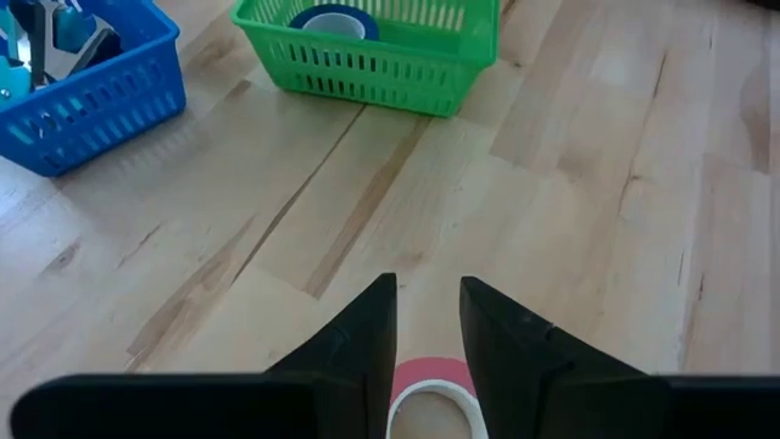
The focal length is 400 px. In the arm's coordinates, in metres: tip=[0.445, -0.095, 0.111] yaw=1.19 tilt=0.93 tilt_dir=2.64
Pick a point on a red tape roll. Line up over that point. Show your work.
Red tape roll: pixel (427, 371)
Where the gripper would land: (385, 370)
Gap right in the picture ≈ 0.015 m
Gap up in the picture ≈ -0.005 m
Picture right, in the arm's axes = (cos(yaw), sin(yaw)) = (cos(1.19), sin(1.19)) = (0.372, 0.928)
Picture up, in the arm's axes = (-sin(yaw), cos(yaw)) = (-0.928, 0.372)
Move = gap right · picture right + gap up · picture up = 0.015 · (0.372, 0.928) + (-0.005) · (-0.928, 0.372) = (0.010, 0.012) m
Goal = tip + move = (0.445, -0.095) + (0.010, 0.012) = (0.455, -0.083) m
Distance to move = √(0.010² + 0.012²) = 0.016 m
Lined up before the move (within 0.02 m)? 0.016 < 0.02, so yes
